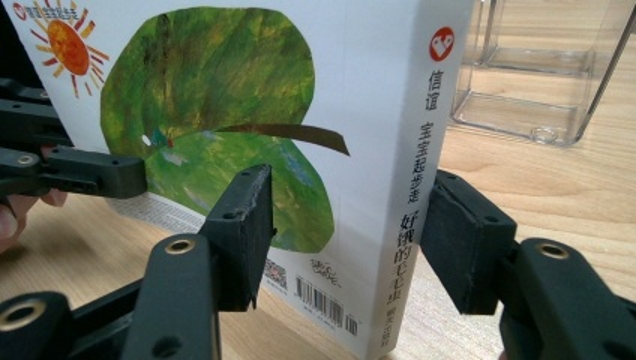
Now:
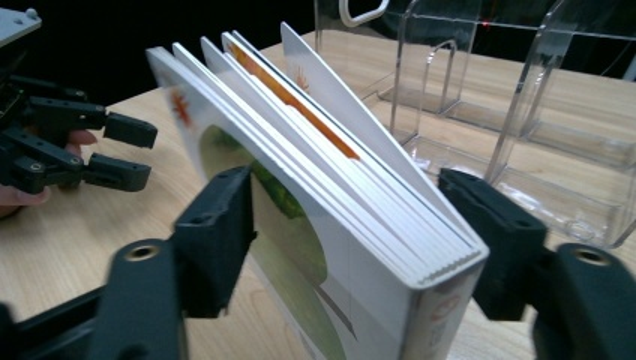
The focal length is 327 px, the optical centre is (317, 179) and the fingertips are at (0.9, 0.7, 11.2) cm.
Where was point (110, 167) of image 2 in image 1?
[79, 165]
